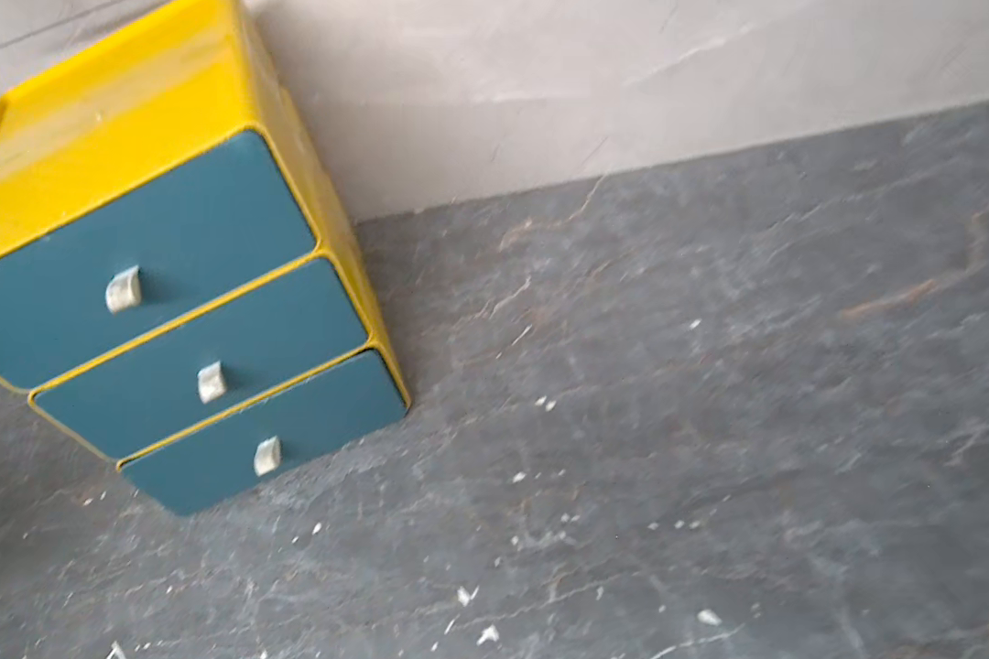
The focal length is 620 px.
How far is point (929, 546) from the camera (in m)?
0.297
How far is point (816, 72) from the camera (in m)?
0.446
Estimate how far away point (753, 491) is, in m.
0.337
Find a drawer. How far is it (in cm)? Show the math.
Location: (288, 327)
Edge pixels: (71, 430), (348, 297)
Span in pixels = sqrt((348 - 71)^2 + (430 - 297)^2) = 307 px
Actual span ≈ 18.2 cm
Depth = focal length * actual span / span in pixels = 620 * 18.2 / 307 = 36.8 cm
